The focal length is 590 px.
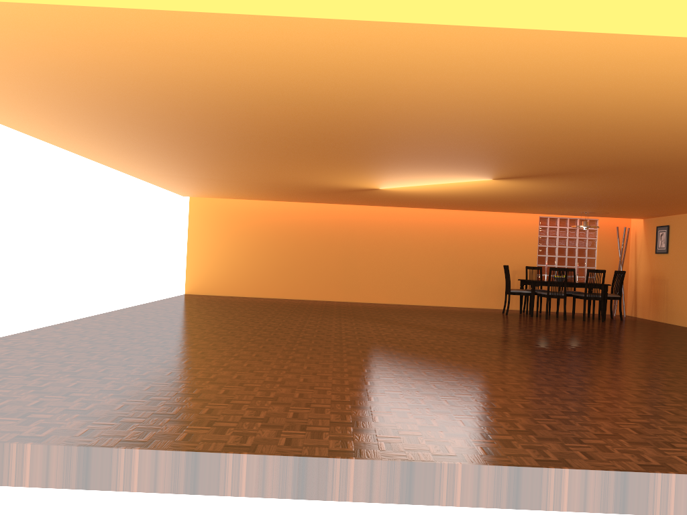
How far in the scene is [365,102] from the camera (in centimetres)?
353

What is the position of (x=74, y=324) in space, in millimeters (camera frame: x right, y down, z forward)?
(-2646, 662, 5844)

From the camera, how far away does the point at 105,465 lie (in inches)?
91.2

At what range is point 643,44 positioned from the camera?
243 cm

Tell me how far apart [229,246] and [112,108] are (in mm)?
6776

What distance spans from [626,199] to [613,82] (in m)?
5.24

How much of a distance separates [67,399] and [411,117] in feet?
8.51

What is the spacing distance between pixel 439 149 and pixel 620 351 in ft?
9.30

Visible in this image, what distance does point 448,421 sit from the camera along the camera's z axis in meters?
2.94

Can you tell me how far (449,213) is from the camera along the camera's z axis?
35.2ft

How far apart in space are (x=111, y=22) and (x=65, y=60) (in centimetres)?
70

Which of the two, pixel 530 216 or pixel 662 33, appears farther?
pixel 530 216

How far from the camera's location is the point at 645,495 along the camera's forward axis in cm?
233

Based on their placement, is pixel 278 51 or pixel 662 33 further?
pixel 278 51

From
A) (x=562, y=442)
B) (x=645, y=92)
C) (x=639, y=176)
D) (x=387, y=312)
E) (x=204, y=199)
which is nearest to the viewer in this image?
(x=562, y=442)

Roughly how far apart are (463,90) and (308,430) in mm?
1929

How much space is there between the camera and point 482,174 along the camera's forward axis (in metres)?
6.14

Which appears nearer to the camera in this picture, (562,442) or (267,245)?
(562,442)

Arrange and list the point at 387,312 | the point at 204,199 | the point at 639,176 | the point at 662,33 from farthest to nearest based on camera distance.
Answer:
1. the point at 204,199
2. the point at 387,312
3. the point at 639,176
4. the point at 662,33

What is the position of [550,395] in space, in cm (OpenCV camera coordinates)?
(127, 85, 365)

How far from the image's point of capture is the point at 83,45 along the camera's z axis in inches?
109

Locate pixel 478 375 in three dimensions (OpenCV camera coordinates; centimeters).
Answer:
(96, 83, 422)

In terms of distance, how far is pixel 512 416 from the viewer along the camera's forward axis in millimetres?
3098
